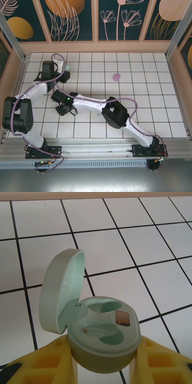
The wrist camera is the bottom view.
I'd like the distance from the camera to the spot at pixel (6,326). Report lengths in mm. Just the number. 214
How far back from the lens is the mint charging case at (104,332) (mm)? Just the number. 86
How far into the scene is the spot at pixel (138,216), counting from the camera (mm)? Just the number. 371
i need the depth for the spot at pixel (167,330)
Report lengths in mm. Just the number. 255
